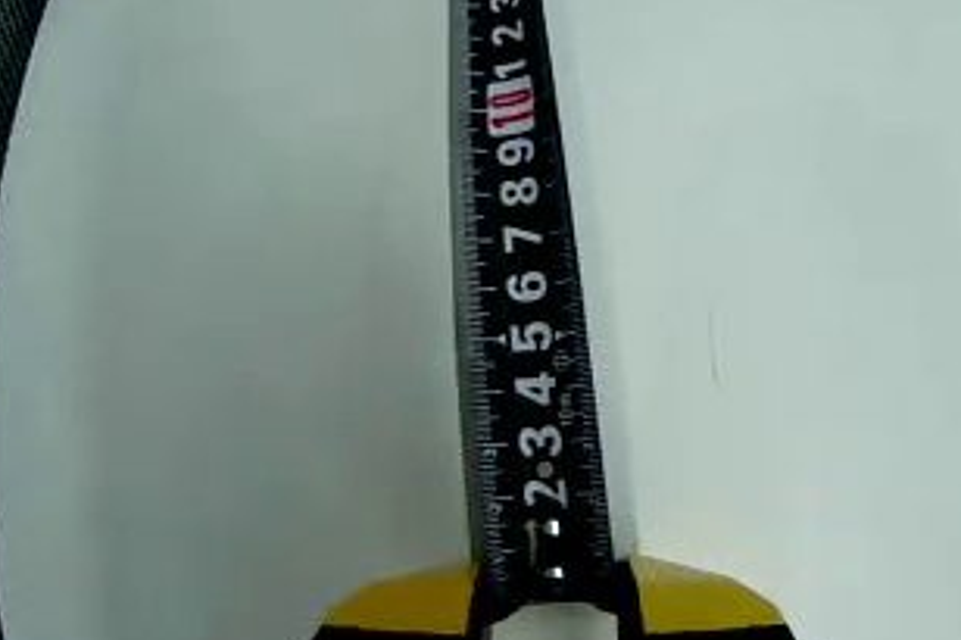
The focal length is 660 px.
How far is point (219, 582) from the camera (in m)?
0.125
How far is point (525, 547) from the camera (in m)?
0.114
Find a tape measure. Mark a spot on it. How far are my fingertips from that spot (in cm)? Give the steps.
Where the fingertips would meet: at (553, 558), depth: about 12.5 cm
Tape measure: at (525, 354), depth: about 12.8 cm
Forward = object depth - fingertip depth = 12.8 - 12.5 = 0.3 cm
Right of the fingertips: about -0.6 cm
Down from the fingertips: about -4.2 cm
Distance = sqrt(forward^2 + right^2 + down^2) = sqrt(0.3^2 + (-0.6)^2 + (-4.2)^2) = 4.3 cm
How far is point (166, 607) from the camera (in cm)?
12.4
